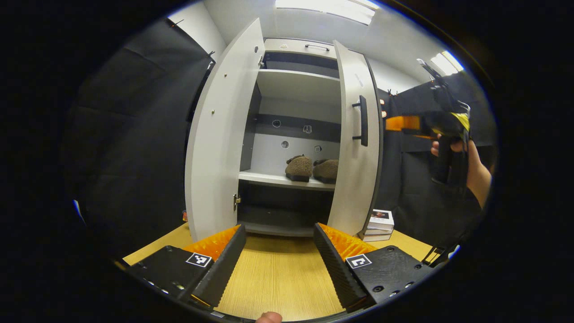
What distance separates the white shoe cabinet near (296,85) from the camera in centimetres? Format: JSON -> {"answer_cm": 55}
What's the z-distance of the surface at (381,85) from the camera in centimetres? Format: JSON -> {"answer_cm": 107}
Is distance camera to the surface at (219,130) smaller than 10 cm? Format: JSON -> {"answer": false}
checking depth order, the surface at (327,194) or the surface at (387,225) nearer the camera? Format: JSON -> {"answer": "surface at (387,225)"}
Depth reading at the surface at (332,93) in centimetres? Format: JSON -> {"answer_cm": 58}
